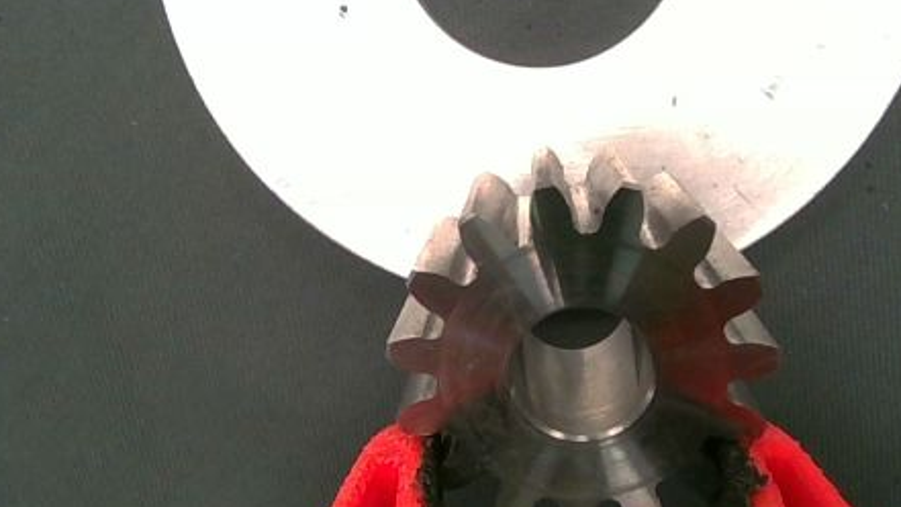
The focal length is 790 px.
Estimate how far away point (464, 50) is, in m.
0.145
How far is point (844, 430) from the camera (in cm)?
16.0
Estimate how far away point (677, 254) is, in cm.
7.7
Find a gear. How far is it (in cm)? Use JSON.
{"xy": [560, 401], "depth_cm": 8.7}
